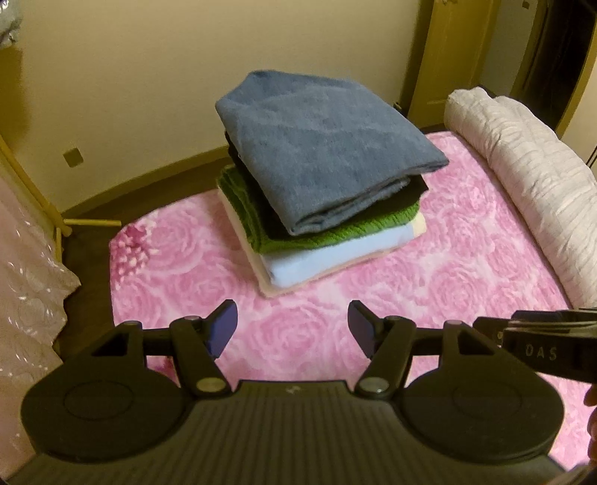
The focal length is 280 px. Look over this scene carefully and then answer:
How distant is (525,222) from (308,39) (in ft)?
3.91

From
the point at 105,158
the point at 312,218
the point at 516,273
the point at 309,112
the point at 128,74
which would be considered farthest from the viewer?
the point at 105,158

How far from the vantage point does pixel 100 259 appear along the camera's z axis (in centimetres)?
101.5

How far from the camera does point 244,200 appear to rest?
1.219ft

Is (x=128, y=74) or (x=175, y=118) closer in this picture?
(x=128, y=74)

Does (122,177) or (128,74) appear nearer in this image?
(128,74)

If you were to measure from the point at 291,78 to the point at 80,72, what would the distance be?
3.300 ft

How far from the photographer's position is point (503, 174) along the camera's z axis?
0.57 m

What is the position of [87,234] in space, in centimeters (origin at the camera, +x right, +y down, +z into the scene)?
(-98.5, -2.3, 107.7)

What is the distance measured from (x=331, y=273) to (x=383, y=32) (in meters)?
1.47

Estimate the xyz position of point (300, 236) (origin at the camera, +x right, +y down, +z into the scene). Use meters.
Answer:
(0.008, -0.004, 0.342)

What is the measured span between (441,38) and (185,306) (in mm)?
1768

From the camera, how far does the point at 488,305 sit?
0.43m

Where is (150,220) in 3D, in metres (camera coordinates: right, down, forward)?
(-0.274, -0.036, 0.487)

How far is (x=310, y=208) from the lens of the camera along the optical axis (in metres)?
0.26

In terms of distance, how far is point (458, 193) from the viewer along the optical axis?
1.898ft

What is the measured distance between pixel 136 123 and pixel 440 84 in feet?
5.81

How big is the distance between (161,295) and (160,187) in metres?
1.07

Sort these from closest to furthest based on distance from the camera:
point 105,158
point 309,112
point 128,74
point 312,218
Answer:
point 312,218
point 309,112
point 128,74
point 105,158

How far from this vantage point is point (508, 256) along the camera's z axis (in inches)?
19.51

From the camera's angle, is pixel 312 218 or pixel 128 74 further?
pixel 128 74

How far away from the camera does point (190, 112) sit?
115.1 cm

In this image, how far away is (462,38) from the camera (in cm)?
117.2
